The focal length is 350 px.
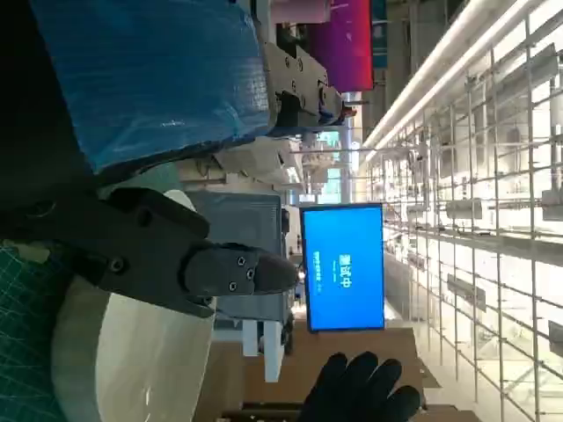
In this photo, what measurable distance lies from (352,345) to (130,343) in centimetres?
311.1

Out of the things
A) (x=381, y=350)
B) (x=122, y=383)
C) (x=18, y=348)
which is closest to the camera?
(x=18, y=348)

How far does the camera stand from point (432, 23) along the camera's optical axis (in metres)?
4.116

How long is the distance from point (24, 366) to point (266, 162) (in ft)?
9.230

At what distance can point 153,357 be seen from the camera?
1.235ft

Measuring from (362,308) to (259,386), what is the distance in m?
2.253

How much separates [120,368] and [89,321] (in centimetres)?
11.7

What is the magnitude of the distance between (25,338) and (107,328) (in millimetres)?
84

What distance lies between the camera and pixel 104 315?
0.228m

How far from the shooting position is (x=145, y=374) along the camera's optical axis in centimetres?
35.7

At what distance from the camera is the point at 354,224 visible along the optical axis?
1.411 m

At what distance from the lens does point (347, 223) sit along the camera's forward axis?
1414 mm

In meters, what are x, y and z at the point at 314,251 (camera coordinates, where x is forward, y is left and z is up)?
(1.437, -0.142, -0.161)

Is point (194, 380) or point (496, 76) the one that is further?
point (496, 76)

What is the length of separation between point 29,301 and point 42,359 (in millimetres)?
41

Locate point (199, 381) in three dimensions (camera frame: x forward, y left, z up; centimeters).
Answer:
(39.9, 9.4, -19.6)

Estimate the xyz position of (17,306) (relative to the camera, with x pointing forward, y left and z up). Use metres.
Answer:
(0.209, 0.161, -0.057)

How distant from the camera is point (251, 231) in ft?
3.899

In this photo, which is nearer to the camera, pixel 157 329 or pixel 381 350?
pixel 157 329

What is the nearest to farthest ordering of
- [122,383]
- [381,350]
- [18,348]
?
[18,348]
[122,383]
[381,350]

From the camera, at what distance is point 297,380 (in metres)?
3.155

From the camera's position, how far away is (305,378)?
123.67 inches
